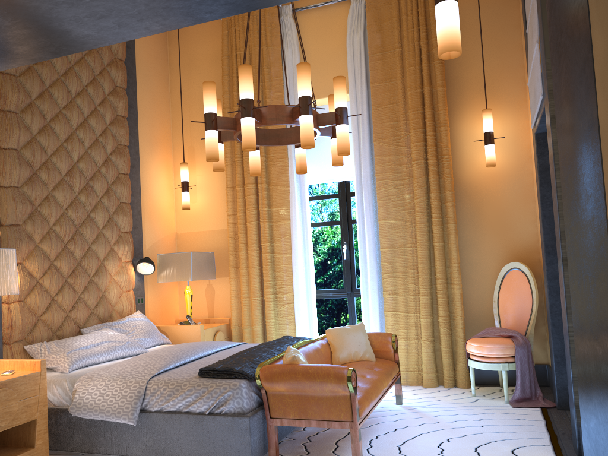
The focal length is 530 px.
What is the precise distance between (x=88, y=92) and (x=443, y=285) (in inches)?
149

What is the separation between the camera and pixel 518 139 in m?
4.97

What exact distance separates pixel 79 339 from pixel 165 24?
10.2 ft

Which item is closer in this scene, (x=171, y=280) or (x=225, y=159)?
(x=171, y=280)

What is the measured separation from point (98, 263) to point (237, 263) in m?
1.48

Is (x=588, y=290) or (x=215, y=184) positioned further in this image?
(x=215, y=184)

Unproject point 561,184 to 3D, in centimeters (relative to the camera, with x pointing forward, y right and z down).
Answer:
(148, 73, -15)

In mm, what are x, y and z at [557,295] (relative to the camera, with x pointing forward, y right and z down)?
(4076, 1966, 441)

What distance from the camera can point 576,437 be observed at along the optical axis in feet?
10.1

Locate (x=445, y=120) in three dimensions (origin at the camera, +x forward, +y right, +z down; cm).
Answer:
(500, 134, -112)

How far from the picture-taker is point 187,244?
615cm

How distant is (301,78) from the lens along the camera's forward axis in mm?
3285

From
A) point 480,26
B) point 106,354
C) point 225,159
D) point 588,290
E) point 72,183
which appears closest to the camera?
point 588,290

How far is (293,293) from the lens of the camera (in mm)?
5528

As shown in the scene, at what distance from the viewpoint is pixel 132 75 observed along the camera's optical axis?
555cm

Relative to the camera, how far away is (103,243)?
16.0ft

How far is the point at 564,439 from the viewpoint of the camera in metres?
3.40

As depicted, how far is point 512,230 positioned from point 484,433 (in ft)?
6.91

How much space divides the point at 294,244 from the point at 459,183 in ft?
5.81

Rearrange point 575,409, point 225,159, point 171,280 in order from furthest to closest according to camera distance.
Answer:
point 225,159 → point 171,280 → point 575,409

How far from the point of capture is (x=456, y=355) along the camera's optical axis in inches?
194

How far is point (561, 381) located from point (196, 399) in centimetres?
277
